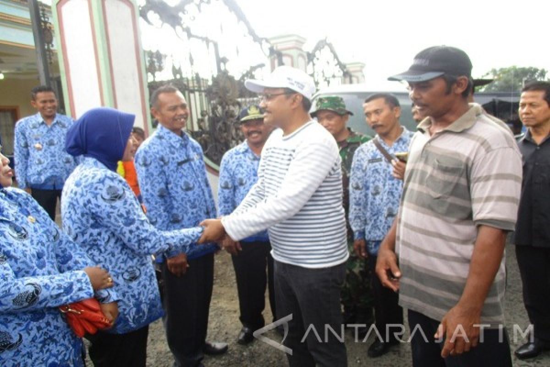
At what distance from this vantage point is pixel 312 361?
2.24 m

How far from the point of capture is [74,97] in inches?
179

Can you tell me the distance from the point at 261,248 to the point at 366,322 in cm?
109

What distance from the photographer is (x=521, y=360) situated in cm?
280

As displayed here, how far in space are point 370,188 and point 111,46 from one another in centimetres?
341

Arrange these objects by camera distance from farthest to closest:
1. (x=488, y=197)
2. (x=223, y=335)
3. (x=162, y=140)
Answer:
(x=223, y=335)
(x=162, y=140)
(x=488, y=197)

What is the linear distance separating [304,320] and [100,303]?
992 millimetres

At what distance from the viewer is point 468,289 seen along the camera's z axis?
58.6 inches

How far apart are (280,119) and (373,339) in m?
2.05

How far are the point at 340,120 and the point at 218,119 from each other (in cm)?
307

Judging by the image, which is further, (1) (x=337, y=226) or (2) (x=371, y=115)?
(2) (x=371, y=115)

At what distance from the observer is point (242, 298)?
3219mm

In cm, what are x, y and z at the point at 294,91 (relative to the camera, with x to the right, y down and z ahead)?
(11, -49, 206)

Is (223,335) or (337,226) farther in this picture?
(223,335)

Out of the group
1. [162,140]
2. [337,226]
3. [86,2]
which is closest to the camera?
[337,226]

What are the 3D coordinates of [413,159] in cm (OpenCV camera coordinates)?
(64, -11, 180)

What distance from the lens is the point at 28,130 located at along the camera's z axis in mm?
4285

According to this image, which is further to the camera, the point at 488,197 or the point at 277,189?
the point at 277,189

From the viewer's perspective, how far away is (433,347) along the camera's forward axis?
5.89ft

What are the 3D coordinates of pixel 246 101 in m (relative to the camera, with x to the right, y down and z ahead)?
(-0.47, -1.33, 6.37)

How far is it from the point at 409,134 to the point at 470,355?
182cm

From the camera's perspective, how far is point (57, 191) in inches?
174

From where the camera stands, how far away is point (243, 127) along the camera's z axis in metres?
3.31
